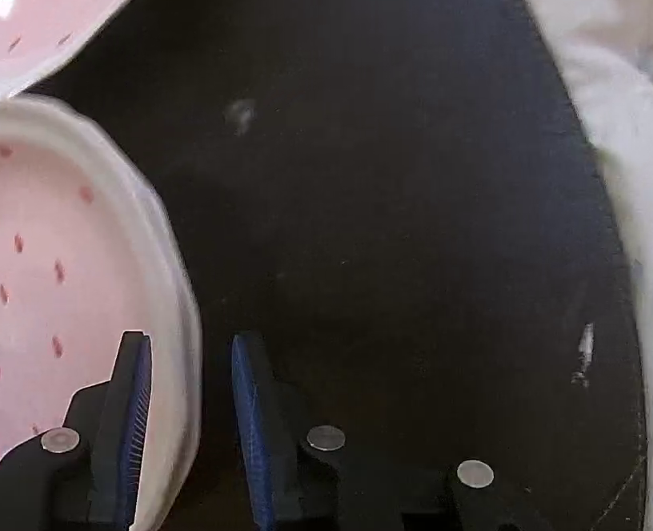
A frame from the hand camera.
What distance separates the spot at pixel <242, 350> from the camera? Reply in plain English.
The camera sees the spot at pixel <242, 350> at a depth of 0.109 meters.

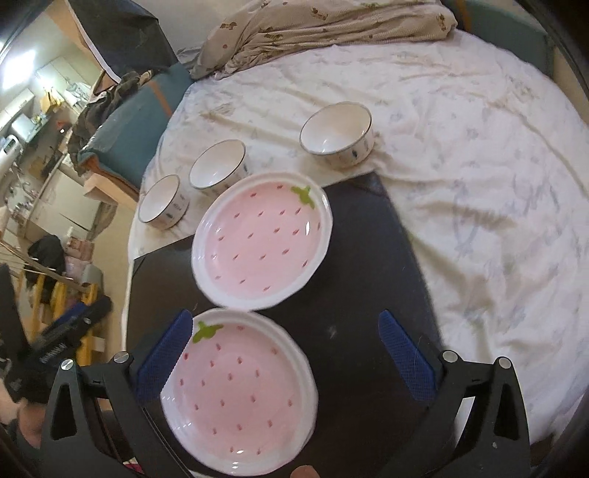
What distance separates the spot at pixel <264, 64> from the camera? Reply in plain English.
The camera sees the spot at pixel <264, 64> at a depth of 0.714 meters.

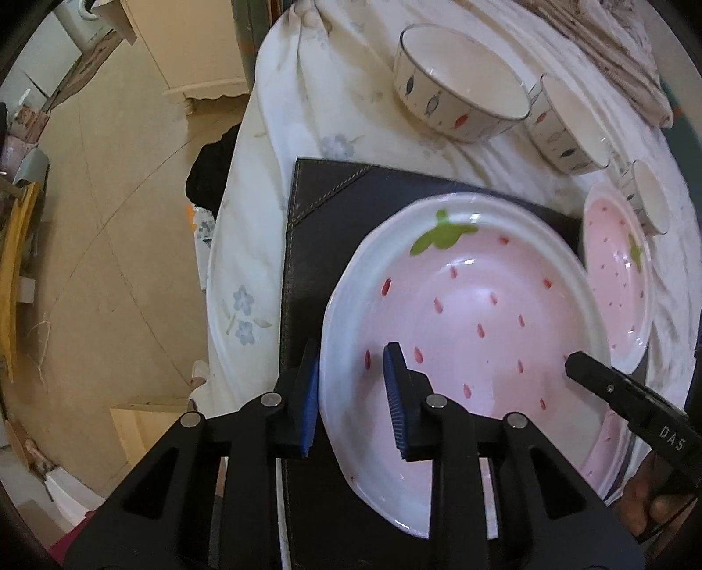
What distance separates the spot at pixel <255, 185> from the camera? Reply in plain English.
The camera sees the spot at pixel <255, 185> at a depth of 0.156 meters.

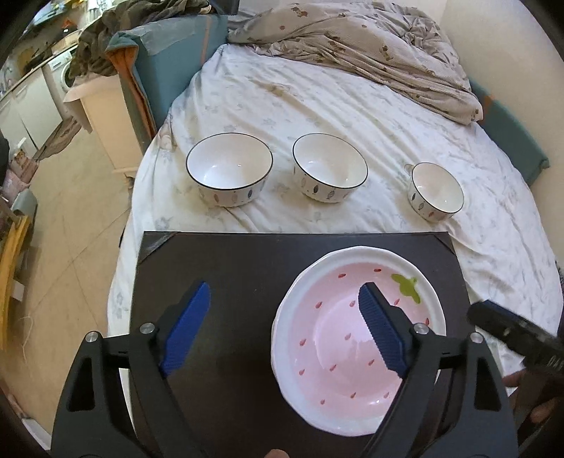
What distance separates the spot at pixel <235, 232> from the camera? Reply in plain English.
The camera sees the spot at pixel <235, 232> at a depth of 0.265 meters.

